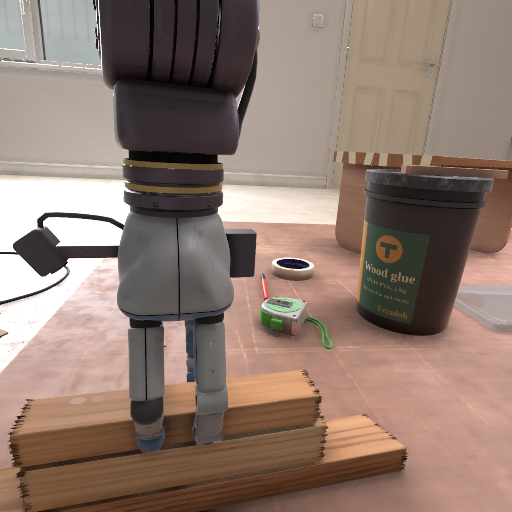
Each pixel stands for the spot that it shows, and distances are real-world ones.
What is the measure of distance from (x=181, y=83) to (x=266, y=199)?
200.6 cm

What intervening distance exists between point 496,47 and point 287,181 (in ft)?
6.603

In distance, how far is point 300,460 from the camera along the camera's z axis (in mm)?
287

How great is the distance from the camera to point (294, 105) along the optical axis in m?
2.825

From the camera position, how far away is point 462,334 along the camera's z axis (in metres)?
0.577

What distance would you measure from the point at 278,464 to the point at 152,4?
312 millimetres

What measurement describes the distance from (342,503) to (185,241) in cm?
25.2

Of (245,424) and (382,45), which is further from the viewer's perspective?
(382,45)

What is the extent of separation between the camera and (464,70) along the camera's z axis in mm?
2912

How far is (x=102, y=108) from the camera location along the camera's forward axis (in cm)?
265.9

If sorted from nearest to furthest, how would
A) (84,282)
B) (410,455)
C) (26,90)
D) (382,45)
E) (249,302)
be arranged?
(410,455) < (249,302) < (84,282) < (26,90) < (382,45)

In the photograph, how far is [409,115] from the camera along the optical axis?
2968mm

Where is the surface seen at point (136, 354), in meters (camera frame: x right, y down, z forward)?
(-0.066, 0.055, 0.196)

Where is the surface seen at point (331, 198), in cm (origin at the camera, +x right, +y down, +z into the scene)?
(51.3, -39.1, 240.7)

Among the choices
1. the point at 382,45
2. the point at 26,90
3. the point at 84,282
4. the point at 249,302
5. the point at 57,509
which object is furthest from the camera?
the point at 382,45

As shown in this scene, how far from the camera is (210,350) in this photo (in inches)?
8.15

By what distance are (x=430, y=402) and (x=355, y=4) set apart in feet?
10.210

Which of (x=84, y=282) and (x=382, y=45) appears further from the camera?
(x=382, y=45)

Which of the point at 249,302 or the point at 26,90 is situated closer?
the point at 249,302

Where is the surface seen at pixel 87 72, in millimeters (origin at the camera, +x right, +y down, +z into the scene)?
(-1205, -1312, 2531)

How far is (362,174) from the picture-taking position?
3.182ft

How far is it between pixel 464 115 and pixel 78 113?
10.279 ft

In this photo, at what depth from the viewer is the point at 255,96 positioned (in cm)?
276.9
